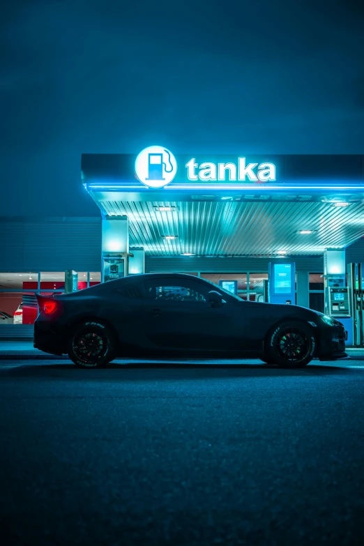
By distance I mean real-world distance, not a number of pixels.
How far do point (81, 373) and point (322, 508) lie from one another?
553 cm

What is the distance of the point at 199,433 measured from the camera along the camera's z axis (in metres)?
3.51

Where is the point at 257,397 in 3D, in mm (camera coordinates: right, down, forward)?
(717, 1176, 5141)

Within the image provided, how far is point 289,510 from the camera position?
2.10 metres

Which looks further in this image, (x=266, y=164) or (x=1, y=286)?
(x=1, y=286)

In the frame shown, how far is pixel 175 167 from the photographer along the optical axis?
1434 centimetres

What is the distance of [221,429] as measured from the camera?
3650 millimetres

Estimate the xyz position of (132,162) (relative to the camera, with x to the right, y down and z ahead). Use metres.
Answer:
(-1.32, -2.94, 14.39)

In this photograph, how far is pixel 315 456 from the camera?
294 cm

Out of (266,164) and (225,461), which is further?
(266,164)

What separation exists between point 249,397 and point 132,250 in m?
22.4

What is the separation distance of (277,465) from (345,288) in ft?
56.5

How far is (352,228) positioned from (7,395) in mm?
18305

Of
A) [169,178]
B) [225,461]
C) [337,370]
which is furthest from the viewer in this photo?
[169,178]

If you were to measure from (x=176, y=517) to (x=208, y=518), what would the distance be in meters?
0.12

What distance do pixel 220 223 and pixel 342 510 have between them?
1816 centimetres

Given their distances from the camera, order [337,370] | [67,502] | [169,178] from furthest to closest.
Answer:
[169,178], [337,370], [67,502]

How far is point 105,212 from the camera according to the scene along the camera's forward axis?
1755 cm

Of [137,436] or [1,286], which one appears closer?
[137,436]

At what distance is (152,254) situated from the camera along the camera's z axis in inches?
1131

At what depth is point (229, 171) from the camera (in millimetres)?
14578

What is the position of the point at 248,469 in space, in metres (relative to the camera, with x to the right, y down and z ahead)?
(0.33, 0.97, 2.67)

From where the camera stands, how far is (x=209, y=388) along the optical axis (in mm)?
5742
